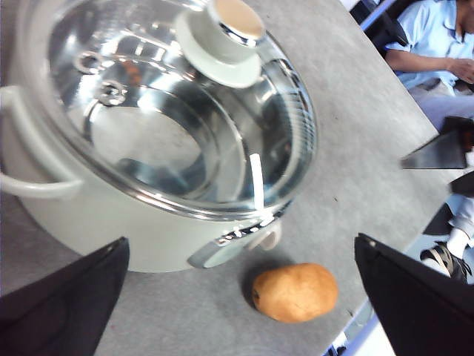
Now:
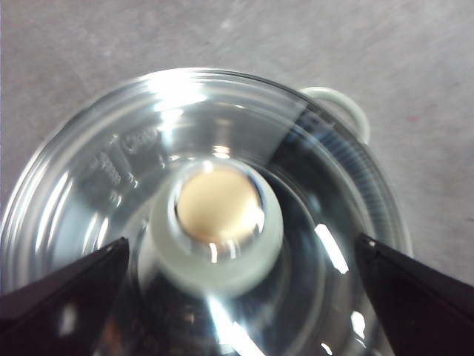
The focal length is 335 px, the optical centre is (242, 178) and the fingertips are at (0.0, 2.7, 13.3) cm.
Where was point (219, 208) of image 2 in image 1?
[240, 18]
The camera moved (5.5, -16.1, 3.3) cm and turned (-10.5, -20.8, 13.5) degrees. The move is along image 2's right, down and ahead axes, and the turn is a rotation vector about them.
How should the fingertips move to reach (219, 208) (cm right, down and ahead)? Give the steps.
Match in image 1: (240, 18)
Lens distortion: small
With the camera's turn undone = (240, 18) rotated by (10.5, 20.8, -13.5) degrees = (320, -86)
Shift in y = -86 - 208 = -294 px
Pixels from centre = -86 - 178 = -264 px
Depth = (focal length * move down - pixels from centre * move ahead) / shift = (335 * (-16.1) - (-264) * 3.3) / (-294) = (-5393.5 - (-871.2)) / (-294) = -4522.3 / (-294) = 15.4 cm
Right of the camera = (x - centre x) * depth / focal length = (219 - 242) * 15.4 / 335 = -1.1 cm
Down from the camera = (y - centre y) * depth / focal length = (208 - 178) * 15.4 / 335 = 1.4 cm
From the fingertips = (right, down, depth) - fingertips = (-1.1, 1.4, 15.4) - (0.0, 2.7, 13.3) = (-1.1, -1.3, 2.1) cm
Would closing now pinch that exact spot? no
